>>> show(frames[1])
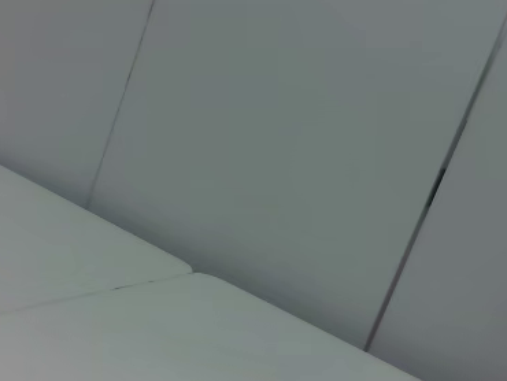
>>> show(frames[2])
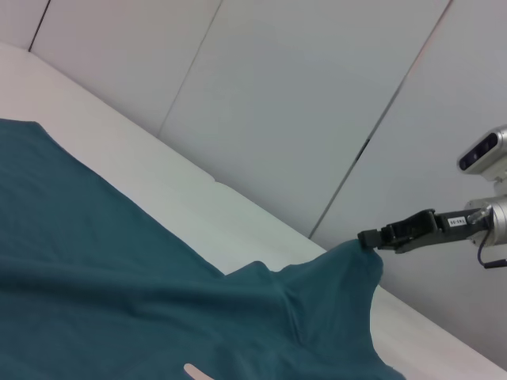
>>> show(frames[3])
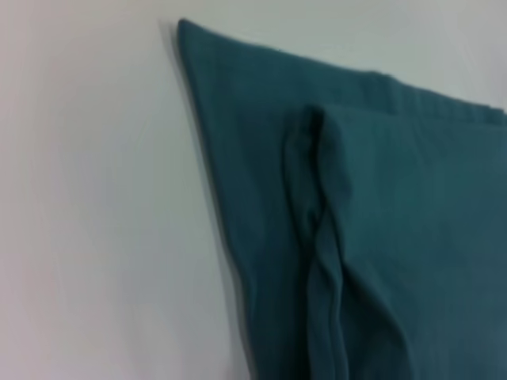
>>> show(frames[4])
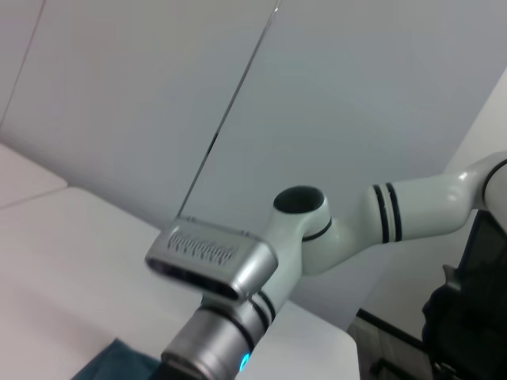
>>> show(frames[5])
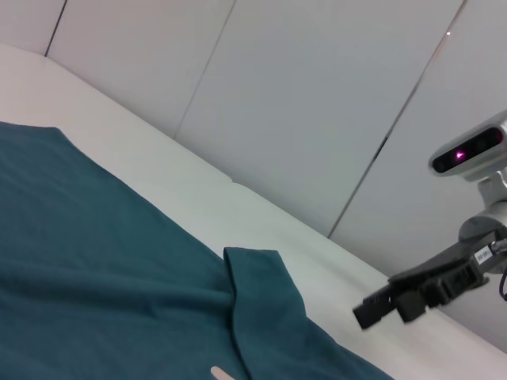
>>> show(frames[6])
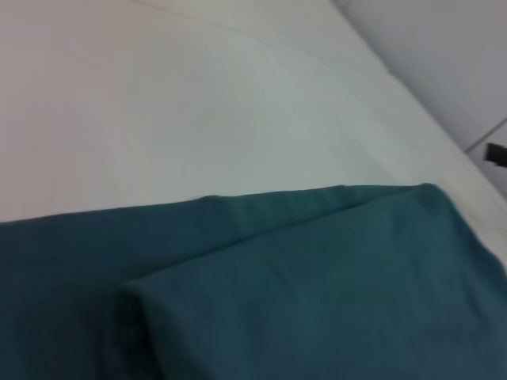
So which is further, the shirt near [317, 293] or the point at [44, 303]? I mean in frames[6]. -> The shirt near [317, 293] sits farther back.
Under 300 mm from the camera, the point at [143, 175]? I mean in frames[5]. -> no
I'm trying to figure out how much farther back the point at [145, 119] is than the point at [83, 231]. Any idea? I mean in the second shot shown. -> Approximately 569 mm.
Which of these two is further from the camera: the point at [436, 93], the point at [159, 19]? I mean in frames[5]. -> The point at [159, 19].
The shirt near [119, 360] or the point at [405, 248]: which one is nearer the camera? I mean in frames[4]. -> The shirt near [119, 360].
